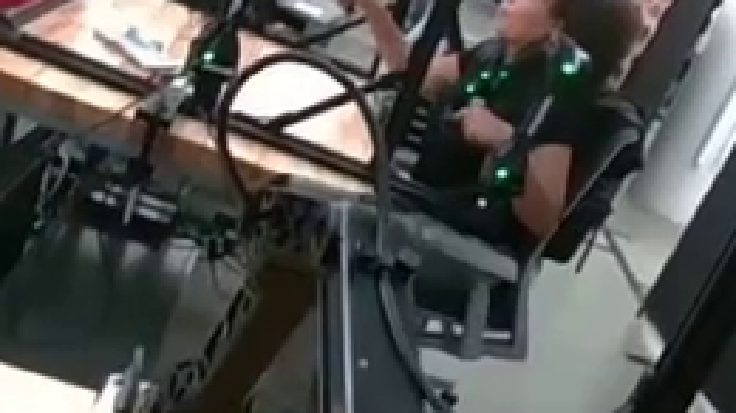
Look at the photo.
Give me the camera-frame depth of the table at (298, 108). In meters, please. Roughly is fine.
roughly 2.09 meters
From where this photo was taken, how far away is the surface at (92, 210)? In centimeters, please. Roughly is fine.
roughly 279 centimeters
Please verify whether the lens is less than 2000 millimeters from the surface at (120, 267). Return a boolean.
false
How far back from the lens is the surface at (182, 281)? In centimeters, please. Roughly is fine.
roughly 293 centimeters
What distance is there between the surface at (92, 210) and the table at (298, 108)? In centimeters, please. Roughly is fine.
roughly 97 centimeters
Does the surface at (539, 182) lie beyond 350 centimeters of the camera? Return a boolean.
false
